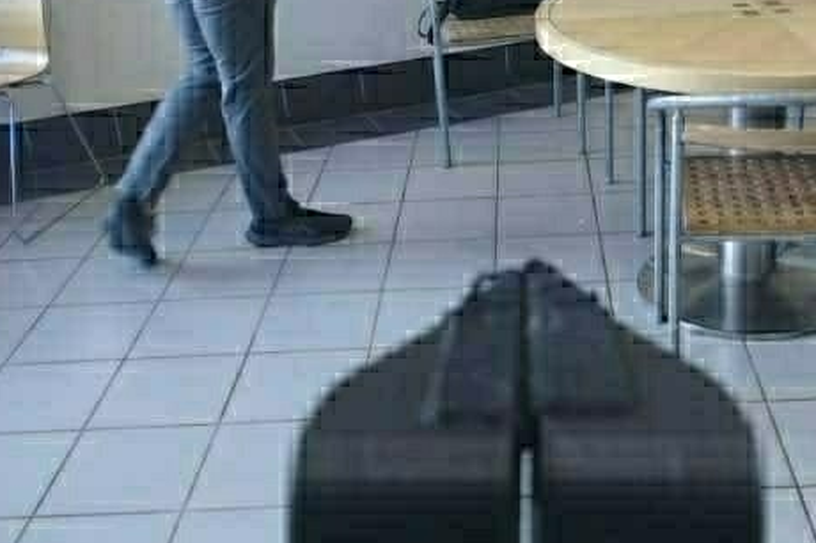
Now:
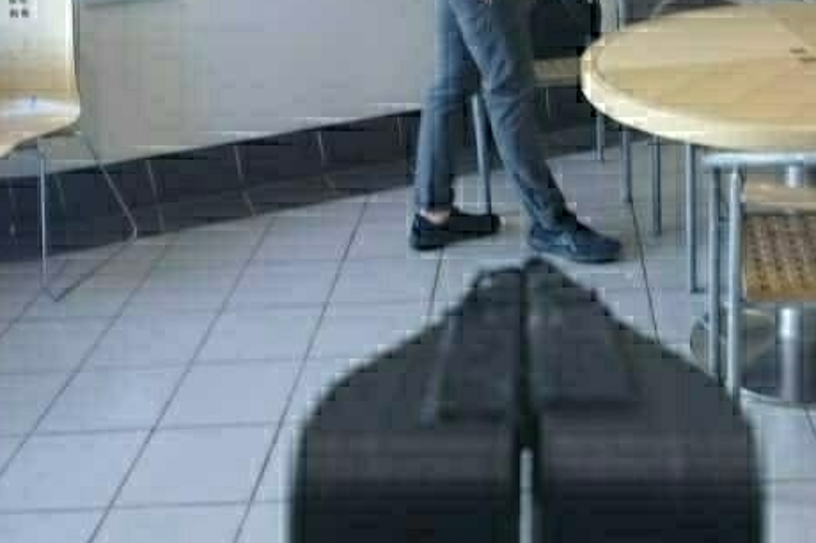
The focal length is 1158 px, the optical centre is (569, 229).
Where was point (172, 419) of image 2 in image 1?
[142, 351]
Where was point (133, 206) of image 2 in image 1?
[101, 154]
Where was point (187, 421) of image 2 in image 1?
[157, 352]
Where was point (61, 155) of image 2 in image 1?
[30, 102]
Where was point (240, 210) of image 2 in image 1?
[206, 158]
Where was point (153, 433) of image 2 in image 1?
[123, 364]
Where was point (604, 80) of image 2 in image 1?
[556, 28]
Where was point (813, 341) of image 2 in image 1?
[754, 280]
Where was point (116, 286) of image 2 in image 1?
[86, 230]
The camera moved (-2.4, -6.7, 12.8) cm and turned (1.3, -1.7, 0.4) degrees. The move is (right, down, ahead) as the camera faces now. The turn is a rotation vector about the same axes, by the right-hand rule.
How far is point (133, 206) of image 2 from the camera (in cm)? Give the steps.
Match in image 1: (101, 154)
Lens distortion: small
With the camera's turn undone = (101, 154) rotated by (-1.3, 1.7, -0.4) degrees = (141, 184)
Disparity in y = 184 − 206 = -22 px
Pixels from centre = 184 − 229 = -45 px
Depth = (focal length × move down − pixels from centre × move ahead) ÷ disparity = (1158 × (-6.7) − (-45) × 12.8) ÷ (-22) = (-7758.6 − (-576)) ÷ (-22) = -7182.6 ÷ (-22) = 326.5 cm
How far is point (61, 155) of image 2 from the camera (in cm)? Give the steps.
Match in image 1: (30, 102)
Lens distortion: small
With the camera's turn undone = (30, 102) rotated by (-1.3, 1.7, -0.4) degrees = (72, 134)
Disparity in y = 134 − 155 = -21 px
Pixels from centre = 134 − 229 = -95 px
Depth = (focal length × move down − pixels from centre × move ahead) ÷ disparity = (1158 × (-6.7) − (-95) × 12.8) ÷ (-21) = (-7758.6 − (-1216)) ÷ (-21) = -6542.6 ÷ (-21) = 311.6 cm
